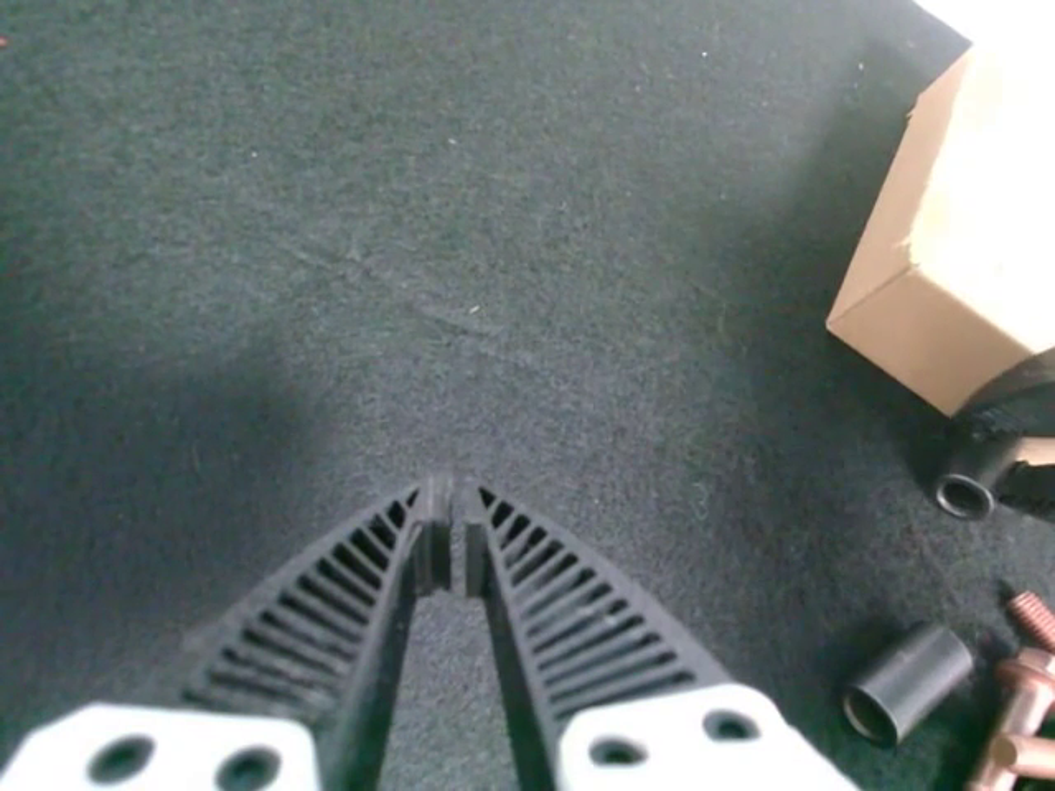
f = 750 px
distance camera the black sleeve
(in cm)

about 18.5 cm

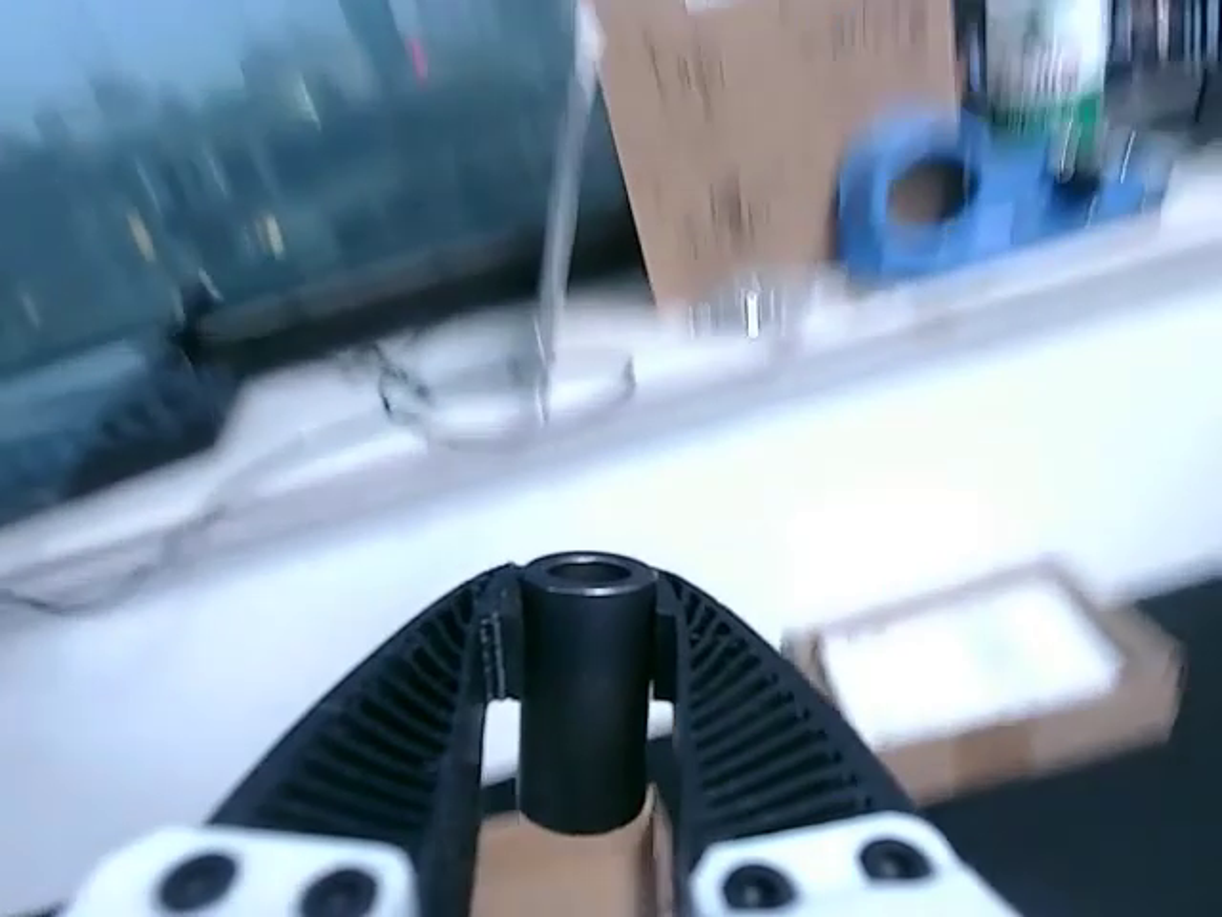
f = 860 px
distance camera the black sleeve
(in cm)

about 12.3 cm

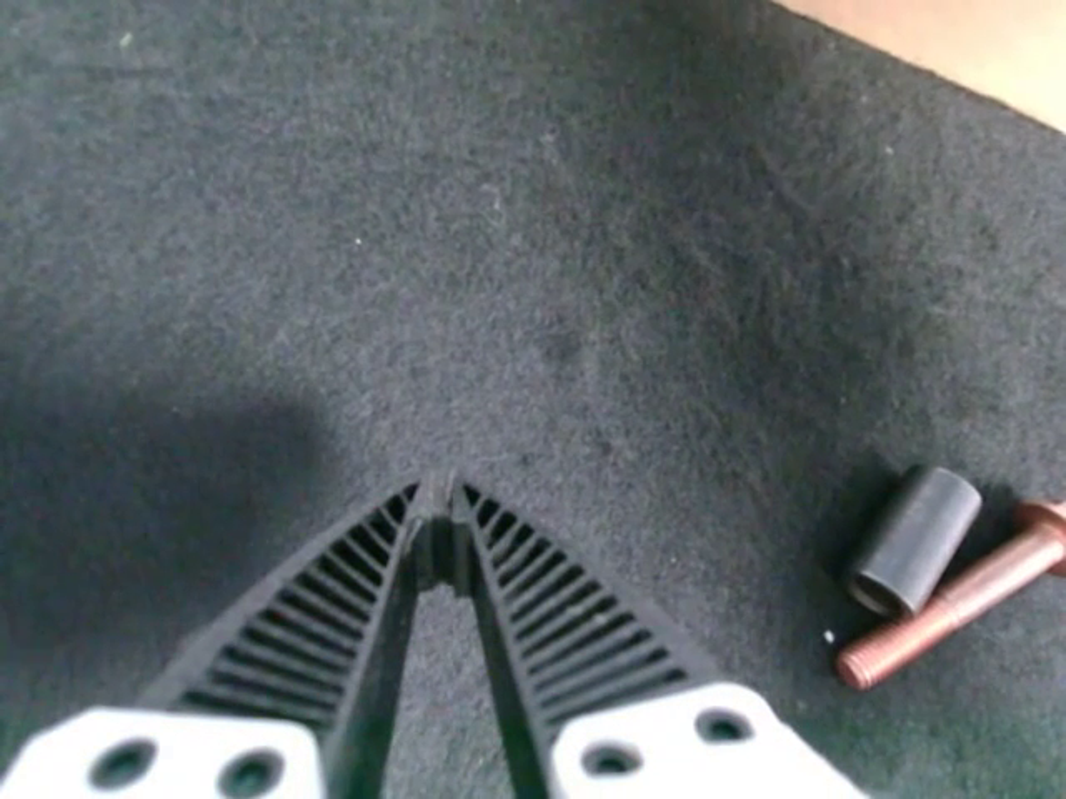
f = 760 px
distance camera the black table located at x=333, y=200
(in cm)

about 15.7 cm

